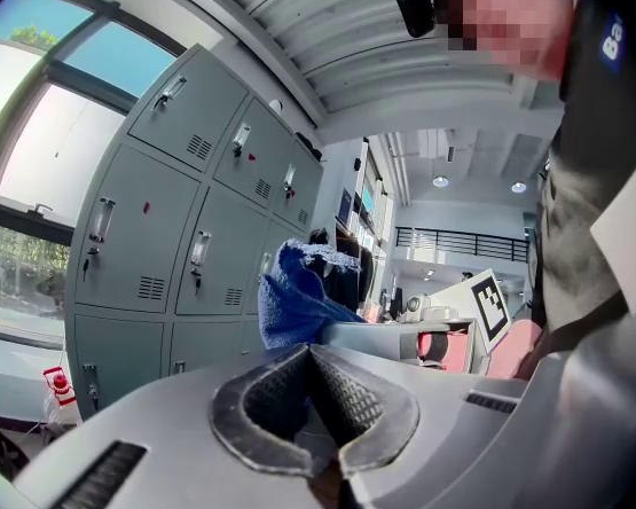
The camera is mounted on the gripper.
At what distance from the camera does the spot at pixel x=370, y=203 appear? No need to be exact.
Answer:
Approximately 4489 millimeters.
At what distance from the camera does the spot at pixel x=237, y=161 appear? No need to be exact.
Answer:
Approximately 549 millimeters.
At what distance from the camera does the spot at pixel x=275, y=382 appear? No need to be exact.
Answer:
Approximately 71 millimeters.
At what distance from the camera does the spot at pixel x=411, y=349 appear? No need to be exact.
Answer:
Approximately 113 millimeters.
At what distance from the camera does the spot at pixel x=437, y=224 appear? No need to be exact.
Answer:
Approximately 5200 millimeters.
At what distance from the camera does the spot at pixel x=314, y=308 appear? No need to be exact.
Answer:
Approximately 127 millimeters.
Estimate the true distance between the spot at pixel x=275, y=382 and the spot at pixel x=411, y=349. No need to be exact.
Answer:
Approximately 102 millimeters.
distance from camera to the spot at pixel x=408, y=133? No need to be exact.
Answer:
Approximately 3878 millimeters.
